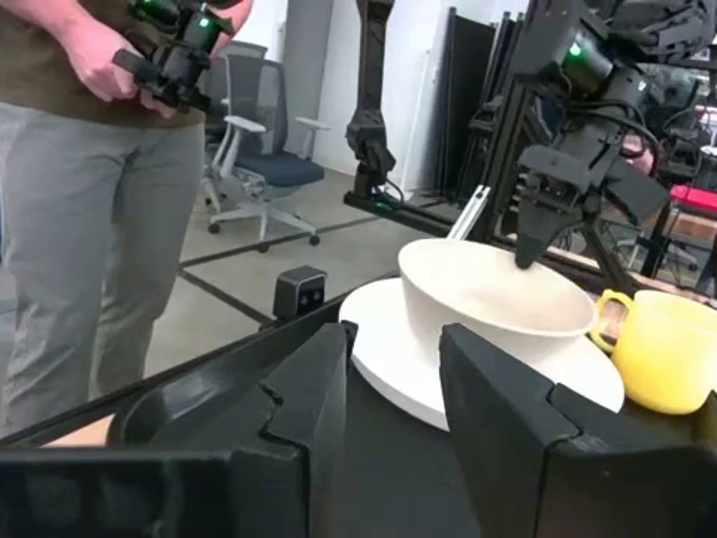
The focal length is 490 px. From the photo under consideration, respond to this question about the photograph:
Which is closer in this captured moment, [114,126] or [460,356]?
[460,356]

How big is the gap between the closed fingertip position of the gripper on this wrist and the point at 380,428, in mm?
265

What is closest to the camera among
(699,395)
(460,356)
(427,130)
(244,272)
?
(460,356)

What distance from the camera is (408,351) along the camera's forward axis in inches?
16.93

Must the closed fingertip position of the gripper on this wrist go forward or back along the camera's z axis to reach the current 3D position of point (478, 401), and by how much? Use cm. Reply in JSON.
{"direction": "back", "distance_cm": 2.8}

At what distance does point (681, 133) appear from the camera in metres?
1.50

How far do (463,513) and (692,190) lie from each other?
5.785 ft

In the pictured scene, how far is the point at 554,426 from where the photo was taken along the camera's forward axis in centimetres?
6.3

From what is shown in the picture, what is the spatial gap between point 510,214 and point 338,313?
17.19 inches

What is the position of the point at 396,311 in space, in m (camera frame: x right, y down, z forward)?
(0.038, 0.043, 0.489)

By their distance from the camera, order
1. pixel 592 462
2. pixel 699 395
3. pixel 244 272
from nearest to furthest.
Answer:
pixel 592 462 → pixel 699 395 → pixel 244 272

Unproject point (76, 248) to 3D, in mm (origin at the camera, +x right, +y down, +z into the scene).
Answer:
(-487, -35, 834)

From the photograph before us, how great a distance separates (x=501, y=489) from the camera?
74 mm

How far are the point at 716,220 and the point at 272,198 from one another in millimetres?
2642

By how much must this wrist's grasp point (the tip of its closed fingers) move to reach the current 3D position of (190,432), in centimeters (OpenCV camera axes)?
(-12.1, 8.9, 21.0)

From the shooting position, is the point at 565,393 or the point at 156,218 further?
the point at 156,218

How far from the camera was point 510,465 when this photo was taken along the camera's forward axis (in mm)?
71

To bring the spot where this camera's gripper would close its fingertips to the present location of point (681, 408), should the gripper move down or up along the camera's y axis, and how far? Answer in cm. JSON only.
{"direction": "down", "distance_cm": 10.4}

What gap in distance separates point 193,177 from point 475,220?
1.929 feet

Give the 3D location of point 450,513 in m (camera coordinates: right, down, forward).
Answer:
(0.056, 0.149, 0.296)

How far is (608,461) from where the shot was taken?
4.8 cm

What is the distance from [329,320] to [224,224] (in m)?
2.87

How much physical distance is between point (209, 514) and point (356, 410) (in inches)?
13.63

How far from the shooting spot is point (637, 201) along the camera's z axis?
1.343 feet

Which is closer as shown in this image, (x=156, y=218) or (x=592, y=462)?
(x=592, y=462)

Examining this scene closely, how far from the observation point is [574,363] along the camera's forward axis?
1.460 feet

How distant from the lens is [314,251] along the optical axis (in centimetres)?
298.4
